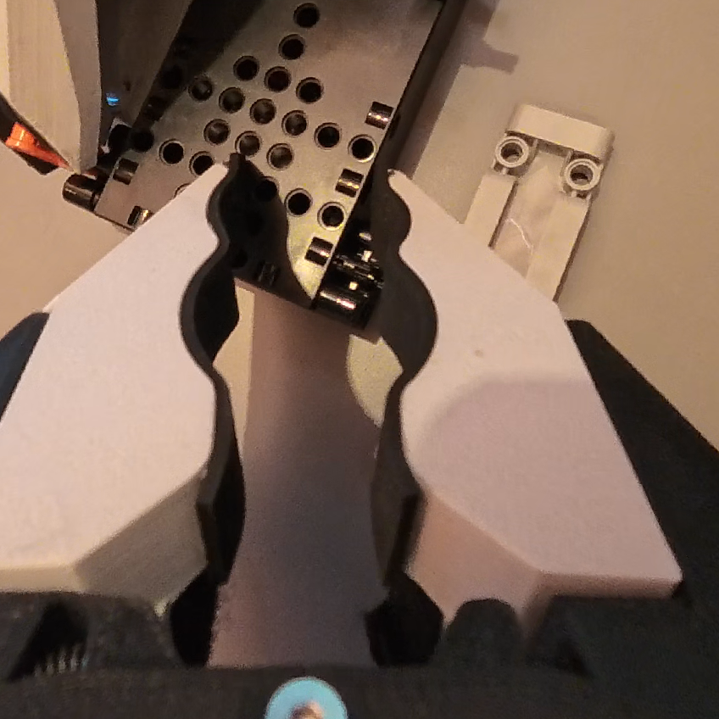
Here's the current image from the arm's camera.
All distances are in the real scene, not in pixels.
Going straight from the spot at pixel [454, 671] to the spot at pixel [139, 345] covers 5 cm.
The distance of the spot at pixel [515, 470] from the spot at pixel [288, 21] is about 11 cm.
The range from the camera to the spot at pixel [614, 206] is 16 cm.
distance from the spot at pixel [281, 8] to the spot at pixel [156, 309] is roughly 9 cm
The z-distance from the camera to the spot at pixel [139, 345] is 9 cm.
